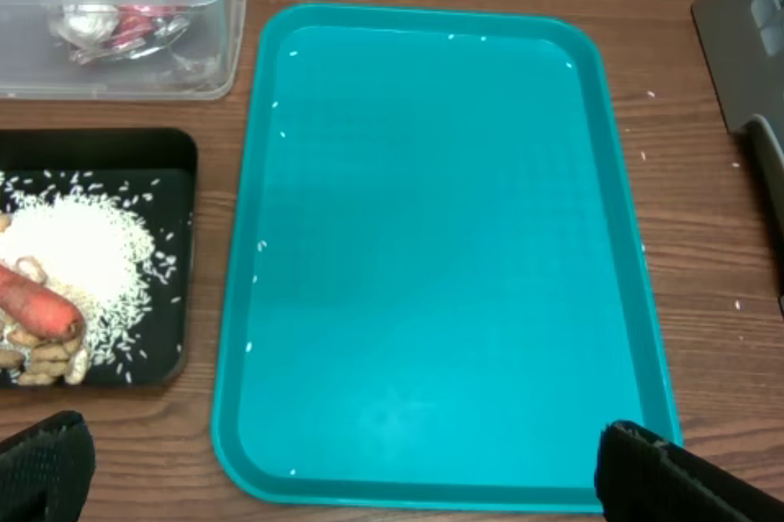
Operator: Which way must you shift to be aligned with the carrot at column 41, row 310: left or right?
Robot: Confirmed: left.
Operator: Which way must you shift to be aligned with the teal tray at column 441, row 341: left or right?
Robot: Confirmed: right.
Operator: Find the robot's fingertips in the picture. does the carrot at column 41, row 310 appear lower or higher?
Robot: The carrot at column 41, row 310 is higher in the picture.
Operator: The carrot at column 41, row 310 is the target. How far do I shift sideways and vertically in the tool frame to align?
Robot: Move 18.6 cm left and 10.0 cm down.
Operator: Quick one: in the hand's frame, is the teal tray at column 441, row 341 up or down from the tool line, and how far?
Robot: Shift 14.8 cm down.
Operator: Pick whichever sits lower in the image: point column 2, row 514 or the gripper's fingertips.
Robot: In the image, point column 2, row 514 appears lower than the gripper's fingertips.
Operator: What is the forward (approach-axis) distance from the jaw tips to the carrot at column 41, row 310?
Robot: About 20.2 cm along the axis.
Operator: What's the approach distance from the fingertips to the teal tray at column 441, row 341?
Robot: Approximately 23.8 cm.
